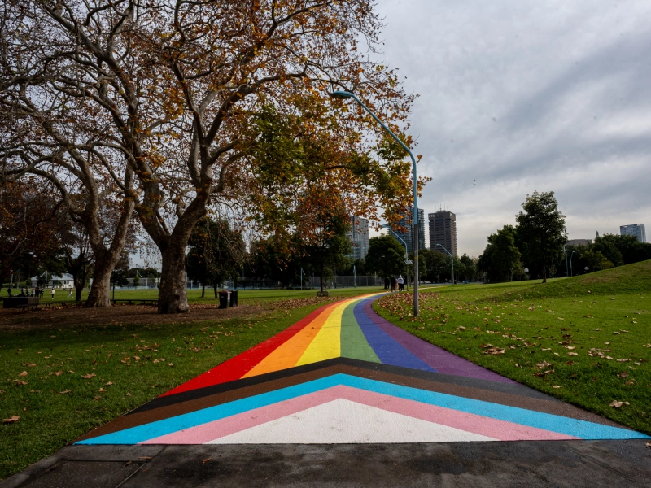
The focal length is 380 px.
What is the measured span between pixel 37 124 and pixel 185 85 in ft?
15.6

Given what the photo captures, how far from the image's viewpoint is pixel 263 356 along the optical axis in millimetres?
8229

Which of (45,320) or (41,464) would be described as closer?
(41,464)

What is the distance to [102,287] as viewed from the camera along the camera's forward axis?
22.9m

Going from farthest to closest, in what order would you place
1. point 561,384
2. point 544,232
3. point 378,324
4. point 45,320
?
1. point 544,232
2. point 45,320
3. point 378,324
4. point 561,384

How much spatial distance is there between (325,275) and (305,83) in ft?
125

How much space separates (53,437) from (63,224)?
72.1 ft

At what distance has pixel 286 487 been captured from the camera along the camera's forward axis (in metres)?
3.04

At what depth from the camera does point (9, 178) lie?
566 inches

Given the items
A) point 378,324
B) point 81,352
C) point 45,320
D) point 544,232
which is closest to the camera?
point 81,352

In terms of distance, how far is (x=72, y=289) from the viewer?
60.2m

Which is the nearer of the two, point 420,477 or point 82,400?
point 420,477

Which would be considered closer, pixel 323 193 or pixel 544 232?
pixel 323 193

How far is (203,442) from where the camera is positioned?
13.0ft

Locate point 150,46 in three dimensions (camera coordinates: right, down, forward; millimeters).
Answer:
(-6175, -6959, 13349)

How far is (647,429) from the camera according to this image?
155 inches

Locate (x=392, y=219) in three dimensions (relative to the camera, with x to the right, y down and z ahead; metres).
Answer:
(2.75, -1.01, 15.27)

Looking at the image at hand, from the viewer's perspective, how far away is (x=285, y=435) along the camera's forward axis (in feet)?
13.4

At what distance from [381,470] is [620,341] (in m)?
6.94

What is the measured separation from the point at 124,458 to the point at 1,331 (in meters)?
12.9

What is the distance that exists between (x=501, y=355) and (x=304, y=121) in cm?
947

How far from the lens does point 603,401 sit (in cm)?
477

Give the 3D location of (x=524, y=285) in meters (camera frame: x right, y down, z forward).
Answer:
(18.10, 3.74, 33.77)
